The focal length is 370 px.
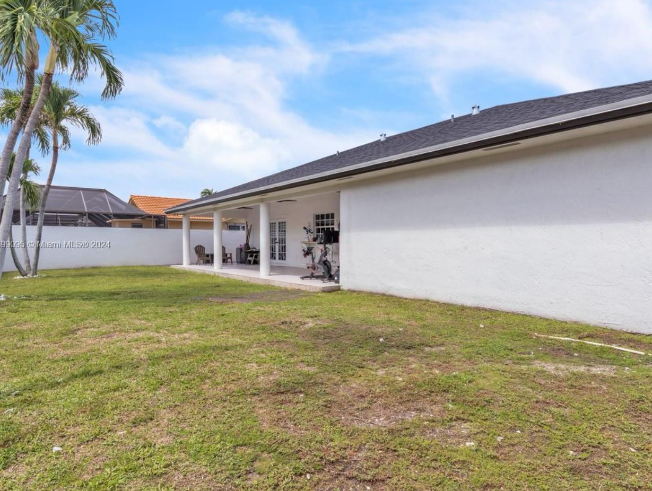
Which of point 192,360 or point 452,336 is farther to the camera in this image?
point 452,336

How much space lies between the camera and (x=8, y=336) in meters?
4.89

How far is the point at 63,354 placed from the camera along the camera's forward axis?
412 centimetres

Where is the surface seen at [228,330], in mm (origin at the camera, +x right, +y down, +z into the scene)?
(-1370, 1200, 5259)

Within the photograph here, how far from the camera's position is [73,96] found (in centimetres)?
1219

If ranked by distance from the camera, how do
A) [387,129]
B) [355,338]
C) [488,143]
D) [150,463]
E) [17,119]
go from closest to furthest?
1. [150,463]
2. [355,338]
3. [488,143]
4. [17,119]
5. [387,129]

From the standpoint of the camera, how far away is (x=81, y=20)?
811 cm

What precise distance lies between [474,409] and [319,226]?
11.6 meters

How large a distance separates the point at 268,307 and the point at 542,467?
5479mm

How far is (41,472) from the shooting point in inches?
80.1

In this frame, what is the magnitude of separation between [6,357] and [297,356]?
3153 millimetres

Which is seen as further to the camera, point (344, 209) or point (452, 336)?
point (344, 209)

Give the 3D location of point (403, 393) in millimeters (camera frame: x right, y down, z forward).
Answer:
(650, 1242, 3158)

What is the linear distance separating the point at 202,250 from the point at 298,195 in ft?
27.4

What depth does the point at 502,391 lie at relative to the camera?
318 cm

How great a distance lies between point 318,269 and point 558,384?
9005 millimetres

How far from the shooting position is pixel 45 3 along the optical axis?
287 inches

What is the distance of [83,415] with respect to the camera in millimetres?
2696

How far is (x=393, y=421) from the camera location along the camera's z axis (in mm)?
2677

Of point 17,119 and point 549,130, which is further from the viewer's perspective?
point 17,119

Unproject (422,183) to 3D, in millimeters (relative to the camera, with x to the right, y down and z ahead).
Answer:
(1962, -1276, 7692)

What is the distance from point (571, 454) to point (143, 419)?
2.79 meters

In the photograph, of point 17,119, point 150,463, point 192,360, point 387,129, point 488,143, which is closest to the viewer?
point 150,463
